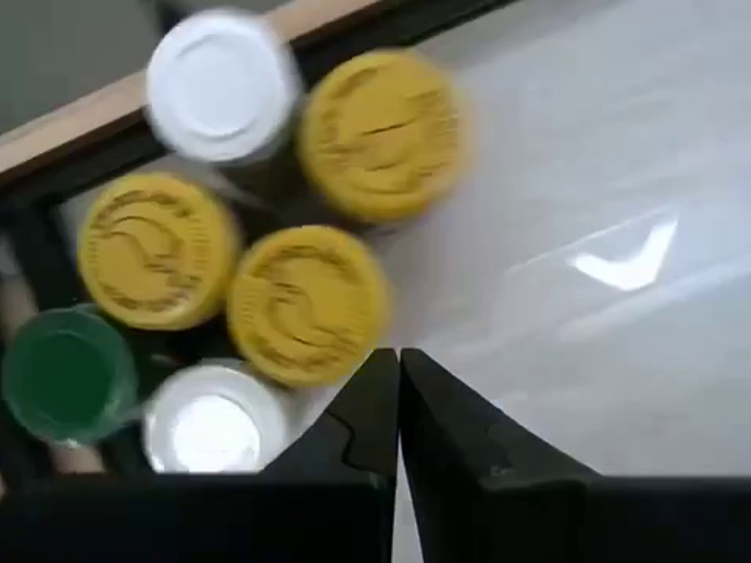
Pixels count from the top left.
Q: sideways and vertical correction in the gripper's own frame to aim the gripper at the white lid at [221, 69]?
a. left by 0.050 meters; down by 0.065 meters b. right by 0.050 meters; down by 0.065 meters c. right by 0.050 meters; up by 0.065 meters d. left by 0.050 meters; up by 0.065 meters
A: d
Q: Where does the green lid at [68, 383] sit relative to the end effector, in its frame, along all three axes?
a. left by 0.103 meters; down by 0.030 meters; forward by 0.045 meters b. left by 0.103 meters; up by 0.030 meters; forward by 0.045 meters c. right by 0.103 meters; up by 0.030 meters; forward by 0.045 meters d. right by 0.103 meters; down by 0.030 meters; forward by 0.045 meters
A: a
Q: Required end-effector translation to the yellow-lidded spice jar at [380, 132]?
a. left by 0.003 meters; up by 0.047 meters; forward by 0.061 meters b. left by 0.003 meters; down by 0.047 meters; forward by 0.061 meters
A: a
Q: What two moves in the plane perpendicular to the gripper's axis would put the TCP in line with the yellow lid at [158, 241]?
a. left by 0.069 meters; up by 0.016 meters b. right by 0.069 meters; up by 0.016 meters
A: a
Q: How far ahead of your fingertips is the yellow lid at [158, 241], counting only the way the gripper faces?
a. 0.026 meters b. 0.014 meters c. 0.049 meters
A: c
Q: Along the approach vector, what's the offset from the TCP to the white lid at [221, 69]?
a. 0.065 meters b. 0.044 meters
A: a
